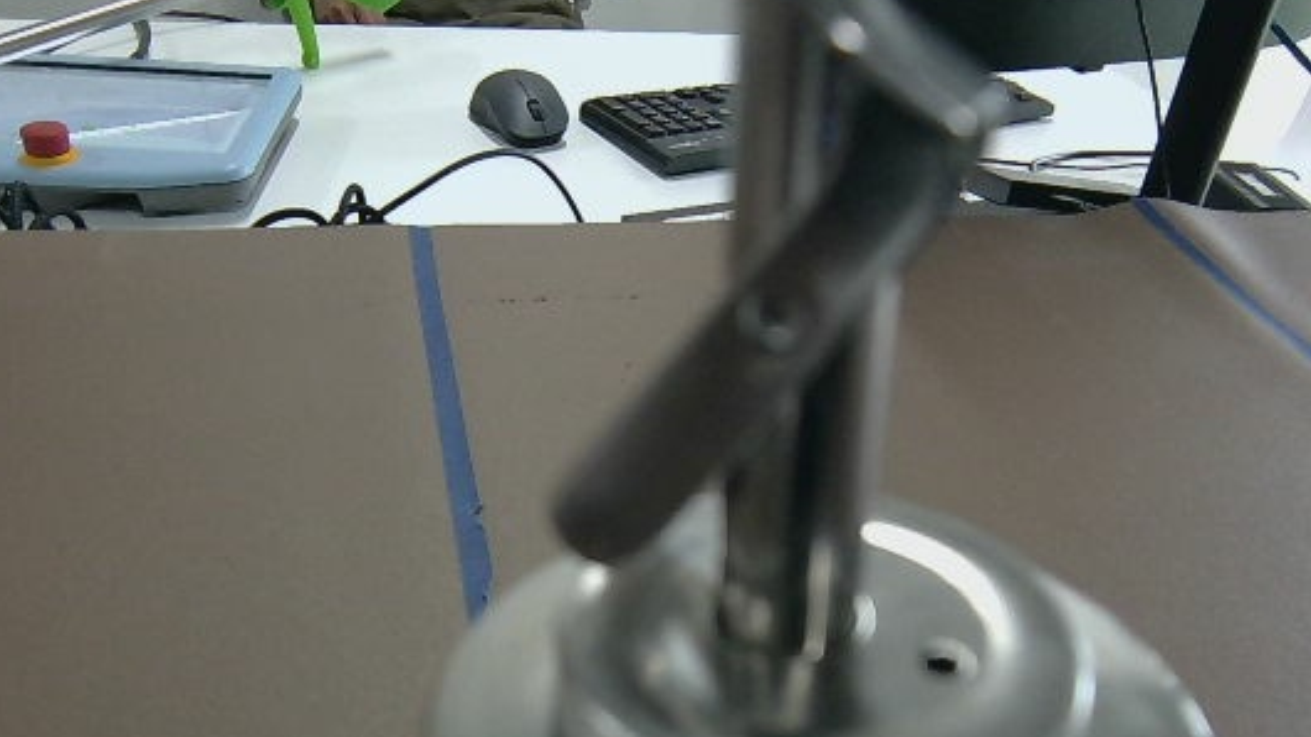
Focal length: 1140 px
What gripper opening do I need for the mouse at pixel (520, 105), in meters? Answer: 0.08 m
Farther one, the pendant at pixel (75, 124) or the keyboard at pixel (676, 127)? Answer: the keyboard
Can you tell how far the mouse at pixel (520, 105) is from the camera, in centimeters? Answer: 93 cm
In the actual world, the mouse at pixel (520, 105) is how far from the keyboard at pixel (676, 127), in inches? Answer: 5 in
